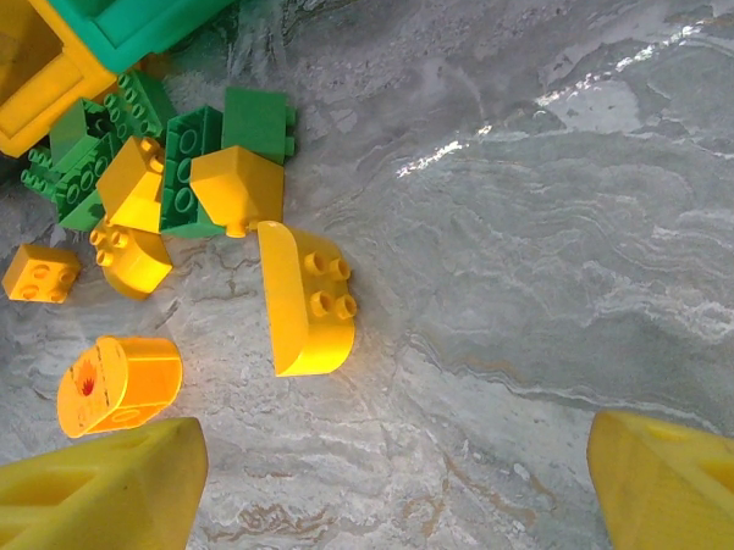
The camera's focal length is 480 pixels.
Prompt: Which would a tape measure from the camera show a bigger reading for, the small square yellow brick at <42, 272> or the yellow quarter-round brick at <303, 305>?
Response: the small square yellow brick

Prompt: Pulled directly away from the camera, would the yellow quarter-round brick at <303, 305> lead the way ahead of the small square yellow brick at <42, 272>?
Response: no

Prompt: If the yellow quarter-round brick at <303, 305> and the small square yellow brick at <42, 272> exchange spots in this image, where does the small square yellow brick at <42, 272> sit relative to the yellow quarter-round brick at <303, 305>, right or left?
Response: right

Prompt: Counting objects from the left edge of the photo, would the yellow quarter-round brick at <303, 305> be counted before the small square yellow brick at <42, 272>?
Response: no

